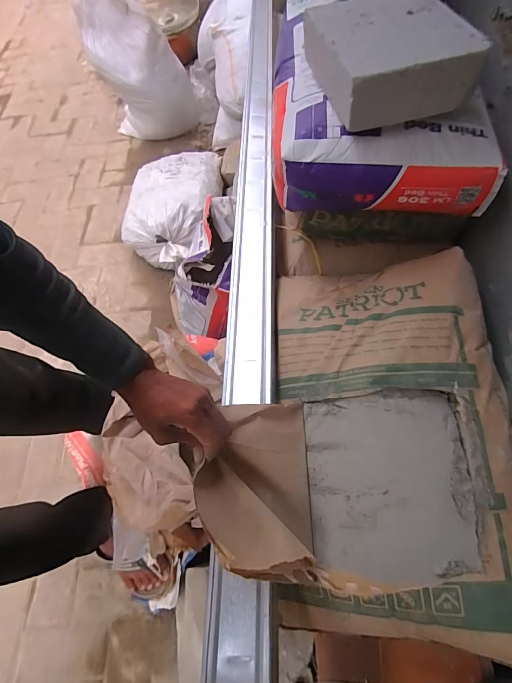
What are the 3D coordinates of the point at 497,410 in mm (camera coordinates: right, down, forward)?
(326, 91, 458)

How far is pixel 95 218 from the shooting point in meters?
1.43

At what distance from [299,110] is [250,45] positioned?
3.071 ft

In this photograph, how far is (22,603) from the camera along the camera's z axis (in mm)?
956

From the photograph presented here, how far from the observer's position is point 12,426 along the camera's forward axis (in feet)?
2.37

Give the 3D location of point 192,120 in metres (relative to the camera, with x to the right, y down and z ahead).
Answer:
(-0.266, -0.972, 1.536)

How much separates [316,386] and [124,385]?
0.26 meters

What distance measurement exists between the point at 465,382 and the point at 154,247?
1.07 m

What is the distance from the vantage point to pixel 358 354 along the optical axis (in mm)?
520

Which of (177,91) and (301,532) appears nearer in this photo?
(301,532)

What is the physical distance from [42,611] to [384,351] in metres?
1.02

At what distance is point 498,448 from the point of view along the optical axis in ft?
1.44

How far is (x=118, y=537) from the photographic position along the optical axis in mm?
614

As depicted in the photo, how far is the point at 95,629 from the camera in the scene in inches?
35.66

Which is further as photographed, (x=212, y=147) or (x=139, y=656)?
(x=212, y=147)

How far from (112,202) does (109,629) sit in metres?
1.35

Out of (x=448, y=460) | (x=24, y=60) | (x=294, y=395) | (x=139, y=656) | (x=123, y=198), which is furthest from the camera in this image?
(x=24, y=60)

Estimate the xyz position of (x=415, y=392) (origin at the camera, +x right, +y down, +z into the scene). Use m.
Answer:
(0.218, 0.067, 0.472)

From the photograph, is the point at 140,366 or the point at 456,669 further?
the point at 456,669

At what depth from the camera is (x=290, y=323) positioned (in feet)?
2.02

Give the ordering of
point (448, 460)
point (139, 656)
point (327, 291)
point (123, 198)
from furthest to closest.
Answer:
point (123, 198) > point (139, 656) > point (327, 291) > point (448, 460)

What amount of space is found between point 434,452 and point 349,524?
140 mm

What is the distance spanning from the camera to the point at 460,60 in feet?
1.33
